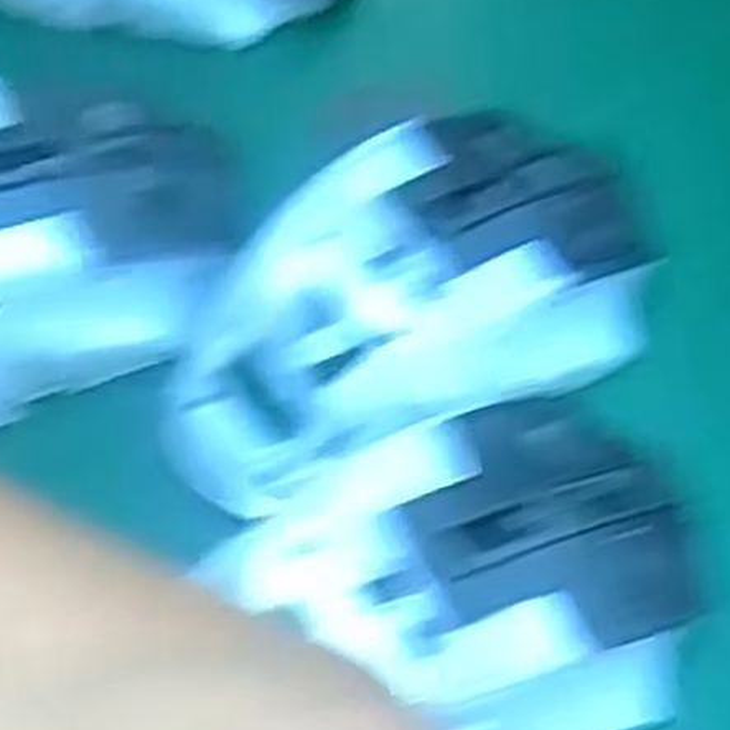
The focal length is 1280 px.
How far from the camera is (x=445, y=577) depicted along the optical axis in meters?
0.228

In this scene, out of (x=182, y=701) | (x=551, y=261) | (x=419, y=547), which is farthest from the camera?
(x=551, y=261)

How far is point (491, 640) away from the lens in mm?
226

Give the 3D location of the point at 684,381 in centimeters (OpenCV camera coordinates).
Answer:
(7.3, 0.4, 28.9)

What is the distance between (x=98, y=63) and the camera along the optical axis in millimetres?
345

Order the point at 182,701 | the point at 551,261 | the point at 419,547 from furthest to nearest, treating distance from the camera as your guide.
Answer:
the point at 551,261 → the point at 419,547 → the point at 182,701

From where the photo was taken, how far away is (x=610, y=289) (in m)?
0.281

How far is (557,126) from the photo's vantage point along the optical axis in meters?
0.306

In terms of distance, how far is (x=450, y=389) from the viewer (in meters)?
0.260

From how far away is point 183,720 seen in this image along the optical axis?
143mm

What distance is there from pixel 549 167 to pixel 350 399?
0.071 m

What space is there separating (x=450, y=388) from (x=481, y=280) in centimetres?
2.3

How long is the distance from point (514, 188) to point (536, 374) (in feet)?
0.135

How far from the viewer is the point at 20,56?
1.130 ft

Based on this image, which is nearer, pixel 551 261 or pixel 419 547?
pixel 419 547

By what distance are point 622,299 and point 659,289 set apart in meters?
0.015

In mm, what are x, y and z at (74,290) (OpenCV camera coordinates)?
(-59, -15, 270)

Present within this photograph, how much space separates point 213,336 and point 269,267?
0.019 metres

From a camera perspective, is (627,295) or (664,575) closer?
(664,575)

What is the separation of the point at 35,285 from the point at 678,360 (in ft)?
0.466

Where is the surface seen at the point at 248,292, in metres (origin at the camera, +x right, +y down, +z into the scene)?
(-0.024, -0.015, 0.272)

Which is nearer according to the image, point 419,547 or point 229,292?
point 419,547

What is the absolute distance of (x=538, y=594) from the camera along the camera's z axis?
0.230 metres
